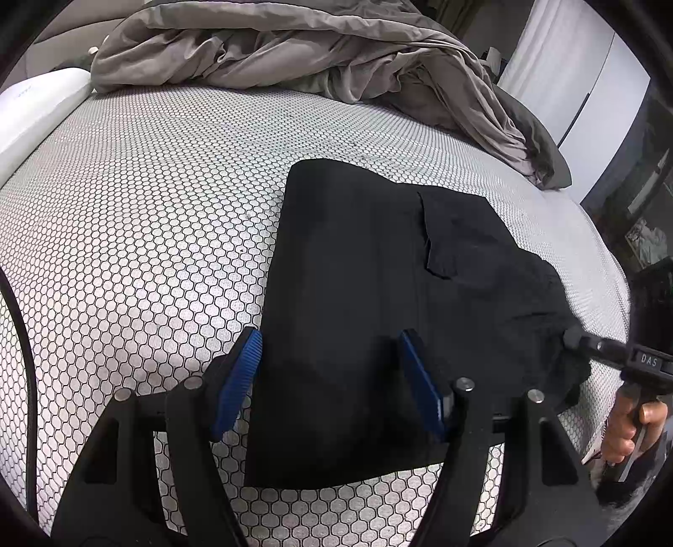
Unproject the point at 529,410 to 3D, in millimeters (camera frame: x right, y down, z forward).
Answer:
(60, 44, 52)

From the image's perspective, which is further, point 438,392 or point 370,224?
point 370,224

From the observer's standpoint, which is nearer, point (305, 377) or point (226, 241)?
point (305, 377)

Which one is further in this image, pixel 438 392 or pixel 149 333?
pixel 149 333

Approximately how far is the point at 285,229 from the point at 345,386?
9.3 cm

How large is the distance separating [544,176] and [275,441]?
1.000m

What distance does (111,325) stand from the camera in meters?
0.109

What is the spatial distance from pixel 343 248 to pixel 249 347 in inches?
3.09

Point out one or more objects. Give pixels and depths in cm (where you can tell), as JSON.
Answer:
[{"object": "plain white pillow", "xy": [38, 110]}, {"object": "pants", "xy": [370, 294], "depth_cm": 13.7}, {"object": "rumpled duvet", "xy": [274, 46]}, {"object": "mattress", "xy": [147, 202]}]

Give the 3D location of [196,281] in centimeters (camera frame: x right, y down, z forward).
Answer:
(-8.3, 0.9, 14.4)

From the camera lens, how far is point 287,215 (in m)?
0.154

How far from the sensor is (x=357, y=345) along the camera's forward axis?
11.8cm

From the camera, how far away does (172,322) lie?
125 millimetres

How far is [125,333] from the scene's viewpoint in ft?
0.362

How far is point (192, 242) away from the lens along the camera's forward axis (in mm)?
158

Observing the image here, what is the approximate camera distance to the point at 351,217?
164 millimetres

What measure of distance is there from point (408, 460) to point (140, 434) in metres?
0.113

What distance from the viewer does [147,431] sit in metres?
0.053
